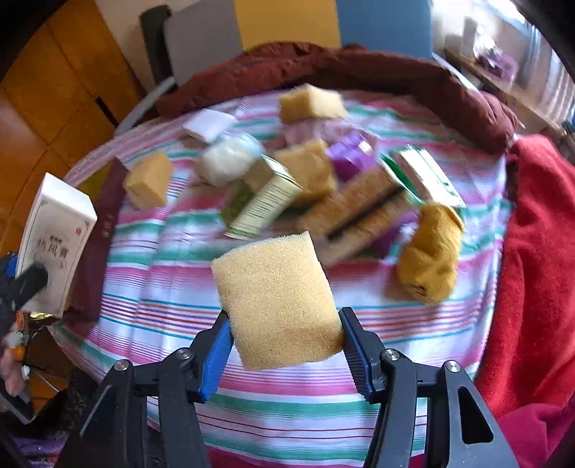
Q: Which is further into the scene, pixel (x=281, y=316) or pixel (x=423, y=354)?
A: Pixel (x=423, y=354).
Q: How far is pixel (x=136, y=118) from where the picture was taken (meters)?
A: 0.595 m.
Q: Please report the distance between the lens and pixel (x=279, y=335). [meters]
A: 0.101 m.
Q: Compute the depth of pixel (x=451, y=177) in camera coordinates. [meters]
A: 0.214 m.
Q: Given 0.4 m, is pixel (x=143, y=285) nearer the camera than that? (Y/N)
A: Y.
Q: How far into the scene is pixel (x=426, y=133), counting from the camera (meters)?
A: 0.249 m.
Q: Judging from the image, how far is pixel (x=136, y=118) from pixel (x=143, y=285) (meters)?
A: 0.799 m.
